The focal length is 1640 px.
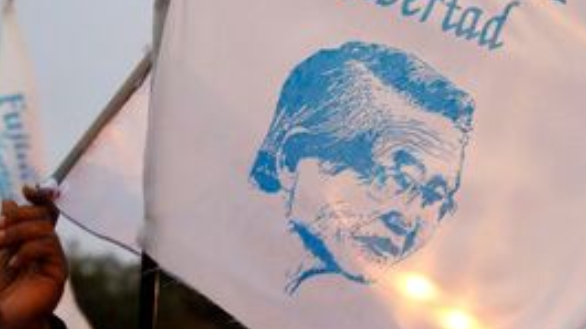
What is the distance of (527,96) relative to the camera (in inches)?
119

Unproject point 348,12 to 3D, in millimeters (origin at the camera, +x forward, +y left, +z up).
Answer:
(3112, -104, 288)

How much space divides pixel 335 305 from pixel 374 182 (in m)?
0.24

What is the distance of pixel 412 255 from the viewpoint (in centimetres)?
296

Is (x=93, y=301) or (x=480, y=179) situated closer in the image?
(x=480, y=179)

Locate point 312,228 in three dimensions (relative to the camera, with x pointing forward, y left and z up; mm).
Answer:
(3009, -36, -117)

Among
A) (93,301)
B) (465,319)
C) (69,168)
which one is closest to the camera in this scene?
(465,319)

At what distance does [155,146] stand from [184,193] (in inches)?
3.9

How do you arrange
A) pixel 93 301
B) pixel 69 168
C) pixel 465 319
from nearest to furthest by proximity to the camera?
1. pixel 465 319
2. pixel 69 168
3. pixel 93 301

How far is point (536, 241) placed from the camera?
293 cm

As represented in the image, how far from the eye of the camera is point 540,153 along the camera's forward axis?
2.99 meters

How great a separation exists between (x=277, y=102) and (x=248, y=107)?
0.05 metres

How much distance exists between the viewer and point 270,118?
3.06 m

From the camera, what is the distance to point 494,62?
3.05 metres

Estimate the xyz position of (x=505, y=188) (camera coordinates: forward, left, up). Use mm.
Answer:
(2964, -384, -44)

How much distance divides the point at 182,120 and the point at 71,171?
1.91ft

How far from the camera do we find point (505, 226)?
2.95 meters

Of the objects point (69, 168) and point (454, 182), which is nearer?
point (454, 182)

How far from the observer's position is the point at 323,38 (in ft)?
10.2

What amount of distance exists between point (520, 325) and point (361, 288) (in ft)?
1.00

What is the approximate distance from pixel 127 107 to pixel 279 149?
643mm

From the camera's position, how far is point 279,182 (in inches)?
119

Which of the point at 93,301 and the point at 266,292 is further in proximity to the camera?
the point at 93,301
